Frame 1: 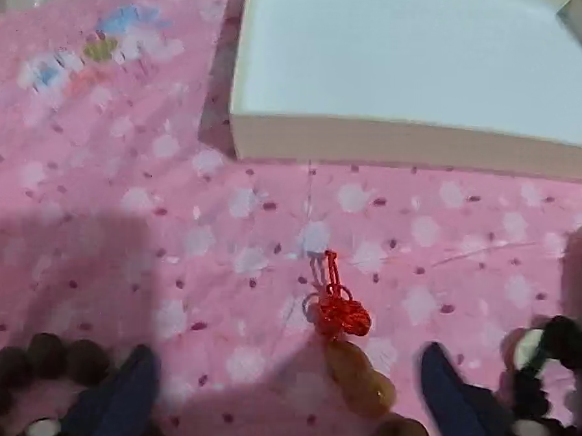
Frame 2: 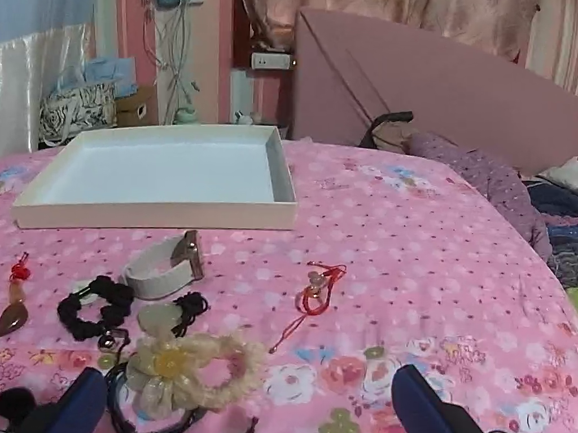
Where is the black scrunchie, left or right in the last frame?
left
